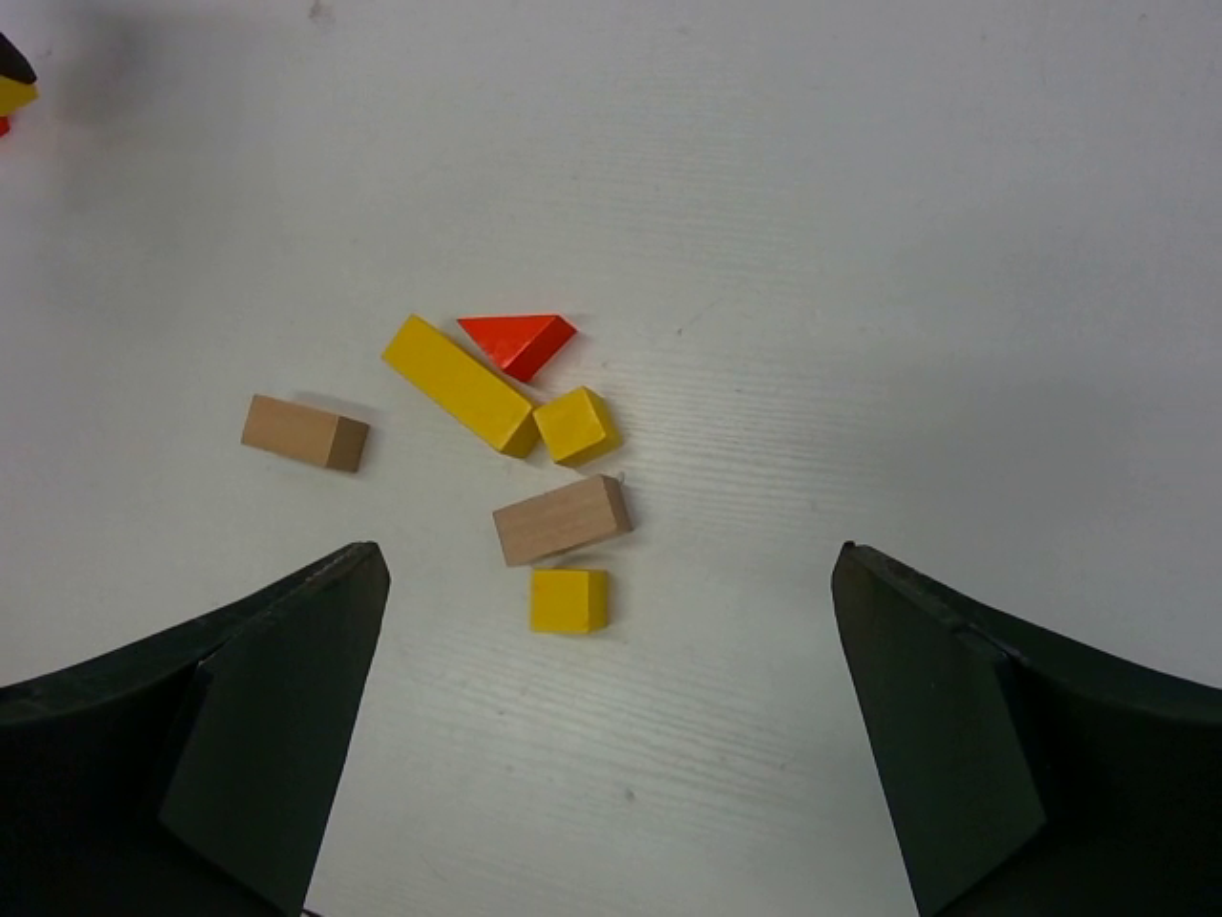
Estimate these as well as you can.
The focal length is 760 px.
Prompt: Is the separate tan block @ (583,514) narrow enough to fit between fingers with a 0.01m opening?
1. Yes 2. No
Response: 2.

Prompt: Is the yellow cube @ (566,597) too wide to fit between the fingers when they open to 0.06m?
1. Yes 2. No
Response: 2.

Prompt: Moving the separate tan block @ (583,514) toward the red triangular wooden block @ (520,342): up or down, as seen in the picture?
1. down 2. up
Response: 2.

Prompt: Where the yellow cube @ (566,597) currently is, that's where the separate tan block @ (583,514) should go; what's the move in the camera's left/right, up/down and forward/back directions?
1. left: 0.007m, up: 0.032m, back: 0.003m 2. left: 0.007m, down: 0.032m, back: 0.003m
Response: 2.

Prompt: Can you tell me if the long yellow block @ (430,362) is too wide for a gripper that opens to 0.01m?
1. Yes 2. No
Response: 1.

